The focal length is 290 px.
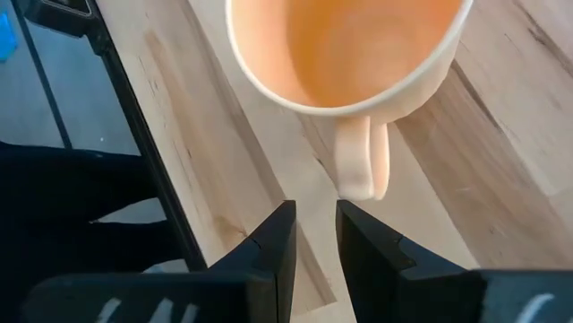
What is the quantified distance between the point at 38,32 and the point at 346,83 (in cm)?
250.6

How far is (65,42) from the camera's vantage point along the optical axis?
173.7 centimetres

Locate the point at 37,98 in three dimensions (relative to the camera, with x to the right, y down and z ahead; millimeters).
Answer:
(-1749, -441, 1953)

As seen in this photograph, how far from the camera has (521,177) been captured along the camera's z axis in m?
0.16

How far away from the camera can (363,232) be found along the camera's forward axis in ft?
0.25

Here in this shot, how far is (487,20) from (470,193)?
9.7 centimetres

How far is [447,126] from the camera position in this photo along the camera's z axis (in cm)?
17.1

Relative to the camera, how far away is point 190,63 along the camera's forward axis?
0.790ft

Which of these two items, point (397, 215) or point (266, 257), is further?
point (397, 215)

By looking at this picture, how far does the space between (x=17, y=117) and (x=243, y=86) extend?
8.959ft

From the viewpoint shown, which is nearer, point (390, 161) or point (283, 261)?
point (283, 261)

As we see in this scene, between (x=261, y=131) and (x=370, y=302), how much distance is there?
165 millimetres

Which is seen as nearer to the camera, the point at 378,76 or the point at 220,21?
the point at 378,76

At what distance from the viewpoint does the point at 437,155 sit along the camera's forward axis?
174 millimetres

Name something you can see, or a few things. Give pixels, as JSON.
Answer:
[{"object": "handle", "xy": [363, 160]}]

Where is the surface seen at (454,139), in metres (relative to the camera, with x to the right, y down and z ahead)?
(0.095, -0.014, 0.170)

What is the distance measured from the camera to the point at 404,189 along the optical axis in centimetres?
18.5

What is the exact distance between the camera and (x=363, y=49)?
0.18 metres
